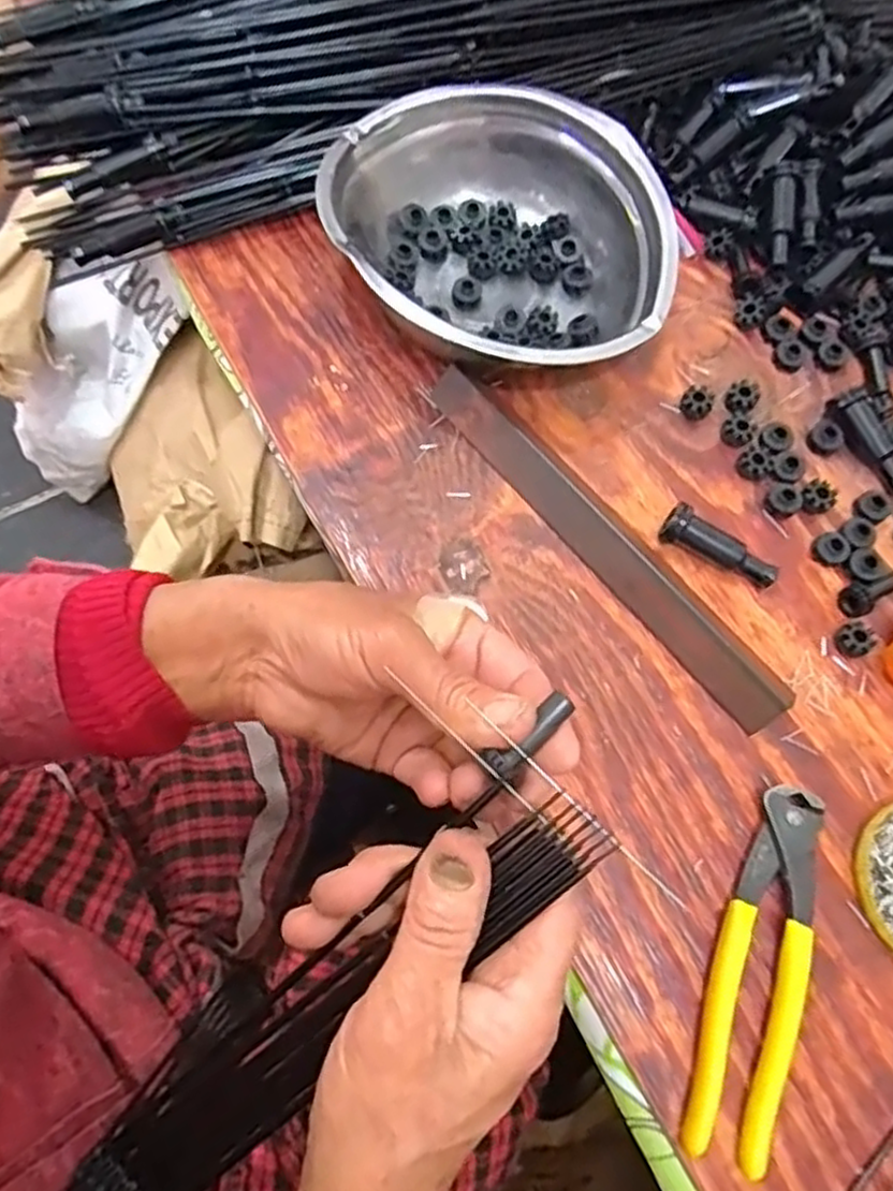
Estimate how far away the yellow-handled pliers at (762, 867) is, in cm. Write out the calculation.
Edge pixels: (815, 796), (740, 1170)
True span parallel to the image plane ≈ 17.7 cm
Span in the image = √((815 - 740)² + (1170 - 796)²) = 381 px
Focal length ≈ 760 px
Depth = focal length · true span / span in the image = 760 · 17.7 / 381 = 35.3 cm
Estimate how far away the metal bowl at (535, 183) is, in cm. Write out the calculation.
Edge pixels: (322, 226), (678, 226)
True span parallel to the image plane ≈ 21.5 cm
Span in the image = 678 - 322 = 356 px
Depth = focal length · true span / span in the image = 760 · 21.5 / 356 = 45.9 cm
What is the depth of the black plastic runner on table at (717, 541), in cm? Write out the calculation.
Edge pixels: (663, 521), (777, 575)
True span parallel to the image plane ≈ 7.0 cm
Span in the image = √((777 - 663)² + (575 - 521)²) = 126 px
Depth = focal length · true span / span in the image = 760 · 7.0 / 126 = 42.2 cm
